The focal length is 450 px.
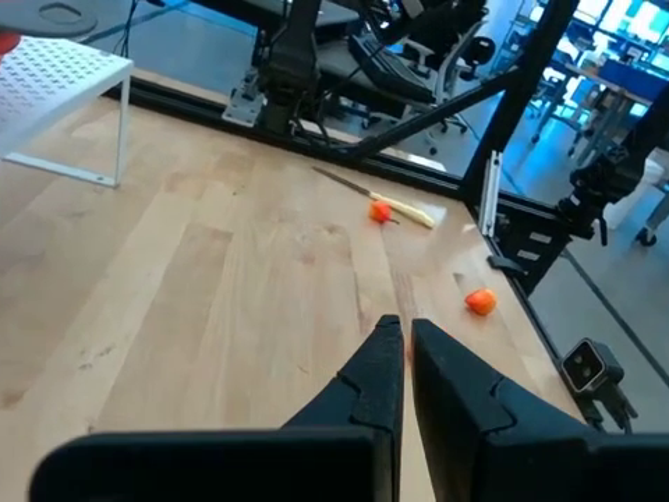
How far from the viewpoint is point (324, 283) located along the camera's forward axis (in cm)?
48.0

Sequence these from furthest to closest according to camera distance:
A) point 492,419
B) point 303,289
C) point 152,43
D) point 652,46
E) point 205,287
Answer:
point 652,46 > point 152,43 > point 303,289 > point 205,287 > point 492,419

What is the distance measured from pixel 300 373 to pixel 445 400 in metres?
0.308

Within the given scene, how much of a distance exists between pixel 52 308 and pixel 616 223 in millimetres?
4275

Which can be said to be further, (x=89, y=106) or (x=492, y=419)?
(x=89, y=106)

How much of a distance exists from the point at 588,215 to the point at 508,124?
0.866ft

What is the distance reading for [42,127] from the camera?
1.012ft

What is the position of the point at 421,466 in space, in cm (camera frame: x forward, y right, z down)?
(32.7, 6.4, 15.9)

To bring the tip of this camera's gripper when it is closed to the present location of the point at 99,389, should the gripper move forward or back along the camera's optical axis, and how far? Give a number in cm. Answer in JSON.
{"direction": "forward", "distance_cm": 19.8}

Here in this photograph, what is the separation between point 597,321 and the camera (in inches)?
90.92

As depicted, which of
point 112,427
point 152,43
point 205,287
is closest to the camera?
point 112,427

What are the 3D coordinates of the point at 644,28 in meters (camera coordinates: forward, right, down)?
(4.234, 3.047, -2.188)

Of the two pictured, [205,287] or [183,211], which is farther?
[183,211]

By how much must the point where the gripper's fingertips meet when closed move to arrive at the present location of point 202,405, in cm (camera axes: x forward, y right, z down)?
(21.1, -10.9, 8.8)

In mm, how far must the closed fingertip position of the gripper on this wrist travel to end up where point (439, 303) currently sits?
423

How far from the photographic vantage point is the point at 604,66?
4001mm

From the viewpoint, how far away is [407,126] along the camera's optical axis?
739mm

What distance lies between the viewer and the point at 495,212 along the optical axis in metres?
0.746

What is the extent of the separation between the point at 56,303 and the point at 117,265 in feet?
0.209

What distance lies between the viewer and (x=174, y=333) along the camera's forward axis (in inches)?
14.39

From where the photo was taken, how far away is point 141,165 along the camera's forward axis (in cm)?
56.3

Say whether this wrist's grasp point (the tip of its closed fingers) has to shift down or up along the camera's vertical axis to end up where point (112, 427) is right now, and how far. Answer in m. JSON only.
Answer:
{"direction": "down", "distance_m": 0.090}

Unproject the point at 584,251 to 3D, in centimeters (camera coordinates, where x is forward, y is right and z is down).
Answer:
(303.9, 174.7, 0.5)

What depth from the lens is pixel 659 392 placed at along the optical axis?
1936 mm

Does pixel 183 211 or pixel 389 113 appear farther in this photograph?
pixel 389 113

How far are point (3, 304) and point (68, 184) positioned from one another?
184 mm

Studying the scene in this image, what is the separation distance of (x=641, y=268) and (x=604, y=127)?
70.33 inches
